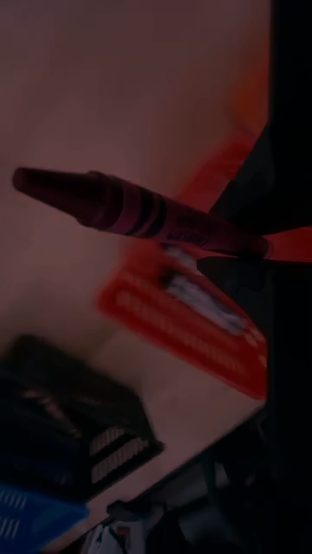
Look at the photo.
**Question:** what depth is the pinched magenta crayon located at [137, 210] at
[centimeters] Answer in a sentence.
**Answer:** From the viewpoint of this photo, the pinched magenta crayon located at [137, 210] is 5.3 centimetres away.

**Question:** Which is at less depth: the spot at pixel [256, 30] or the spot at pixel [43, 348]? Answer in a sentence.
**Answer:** Between the spot at pixel [256, 30] and the spot at pixel [43, 348], the one more in the foreground is the spot at pixel [256, 30].

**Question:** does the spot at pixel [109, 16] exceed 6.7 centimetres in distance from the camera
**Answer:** Yes.

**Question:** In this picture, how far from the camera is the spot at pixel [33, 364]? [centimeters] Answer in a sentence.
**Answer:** Relative to the camera, the spot at pixel [33, 364] sits at a depth of 19.5 centimetres.

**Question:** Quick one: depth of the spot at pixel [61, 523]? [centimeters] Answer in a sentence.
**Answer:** Judging by eye, the spot at pixel [61, 523] is 27.4 centimetres from the camera.

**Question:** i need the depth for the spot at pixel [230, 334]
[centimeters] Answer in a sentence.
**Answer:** Seen from the camera, the spot at pixel [230, 334] lies at a depth of 23.1 centimetres.

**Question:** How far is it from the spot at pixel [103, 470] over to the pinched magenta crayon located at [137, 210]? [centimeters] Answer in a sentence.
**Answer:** The spot at pixel [103, 470] and the pinched magenta crayon located at [137, 210] are 28.5 centimetres apart.

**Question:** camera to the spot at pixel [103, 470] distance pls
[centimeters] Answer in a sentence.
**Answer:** The z-distance from the camera to the spot at pixel [103, 470] is 25.8 centimetres.

